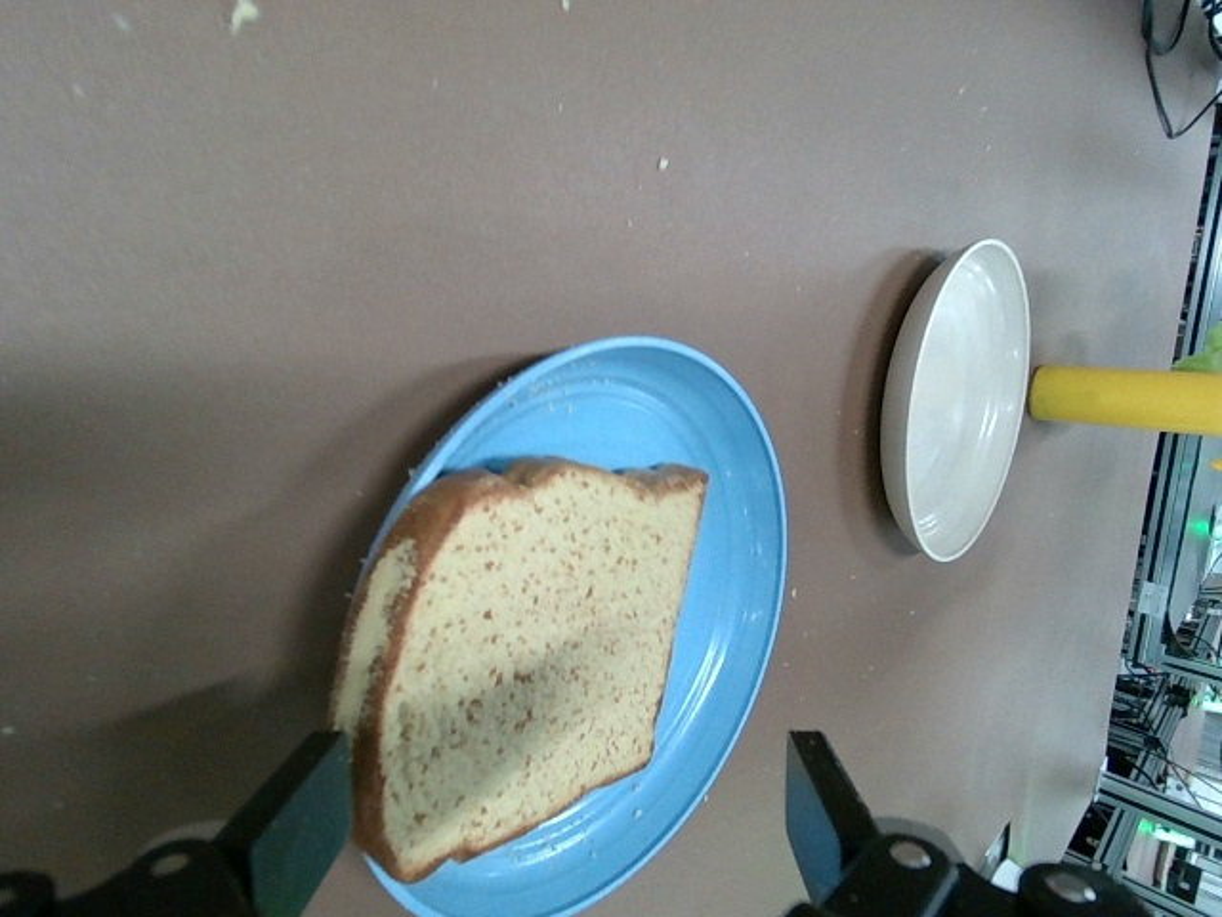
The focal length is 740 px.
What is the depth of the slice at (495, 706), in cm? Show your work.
Physical size ~ 10.8 cm
Endpoints: (464, 859), (546, 460)
Size in the image = sqrt((546 - 464)**2 + (859 - 460)**2) = 407 px
Distance from the camera = focal length * physical size / size in the image = 740 * 10.8 / 407 = 19.6 cm
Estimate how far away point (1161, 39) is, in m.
0.745
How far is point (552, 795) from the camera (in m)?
0.220
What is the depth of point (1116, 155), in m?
0.708
